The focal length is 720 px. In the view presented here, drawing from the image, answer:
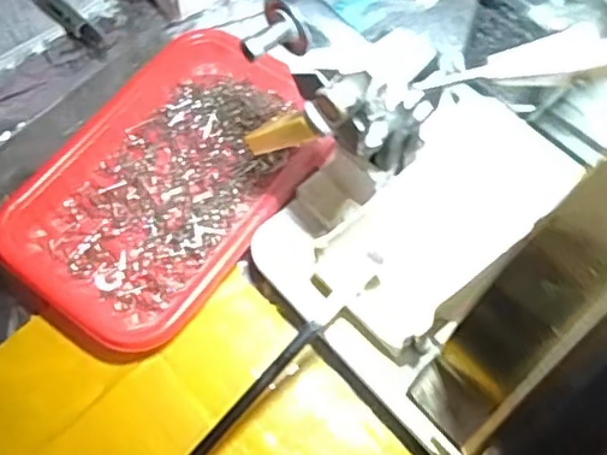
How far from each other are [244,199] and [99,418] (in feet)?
0.393

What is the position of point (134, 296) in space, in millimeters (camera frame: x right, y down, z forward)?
(-79, 32, 336)

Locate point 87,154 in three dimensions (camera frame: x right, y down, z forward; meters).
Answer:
(-0.111, -0.038, 0.362)

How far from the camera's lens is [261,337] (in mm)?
325

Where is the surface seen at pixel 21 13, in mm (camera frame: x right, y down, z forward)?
(-173, -130, 421)

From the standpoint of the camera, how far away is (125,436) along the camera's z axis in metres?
0.309

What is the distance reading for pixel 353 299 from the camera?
31.4 centimetres

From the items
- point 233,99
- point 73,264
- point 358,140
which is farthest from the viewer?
point 233,99

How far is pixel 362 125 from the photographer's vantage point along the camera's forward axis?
236 mm

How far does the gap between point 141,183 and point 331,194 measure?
100mm

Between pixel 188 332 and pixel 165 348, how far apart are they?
1.2cm

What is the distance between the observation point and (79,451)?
1.006ft

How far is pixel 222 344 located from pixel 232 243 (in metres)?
0.046

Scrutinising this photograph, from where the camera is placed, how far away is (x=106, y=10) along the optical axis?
0.425 m

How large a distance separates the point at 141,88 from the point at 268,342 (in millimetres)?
153

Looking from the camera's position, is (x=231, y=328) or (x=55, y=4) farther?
(x=55, y=4)

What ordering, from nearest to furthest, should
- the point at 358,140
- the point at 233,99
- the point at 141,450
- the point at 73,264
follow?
the point at 358,140 → the point at 141,450 → the point at 73,264 → the point at 233,99

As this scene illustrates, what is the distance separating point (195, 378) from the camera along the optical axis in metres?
0.319

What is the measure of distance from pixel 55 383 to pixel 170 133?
0.447ft

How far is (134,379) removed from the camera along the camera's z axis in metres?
0.319

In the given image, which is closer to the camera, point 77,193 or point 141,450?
point 141,450

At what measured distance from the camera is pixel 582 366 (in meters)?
0.138
